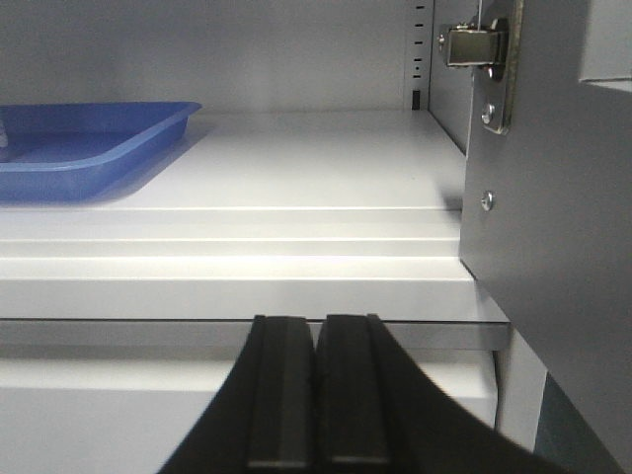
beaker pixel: beaker not visible
the spot at pixel (310, 16) distance from viewpoint: 61.4 cm
less depth (the tray at (118, 147) vs the spot at pixel (289, 86)): the tray at (118, 147)
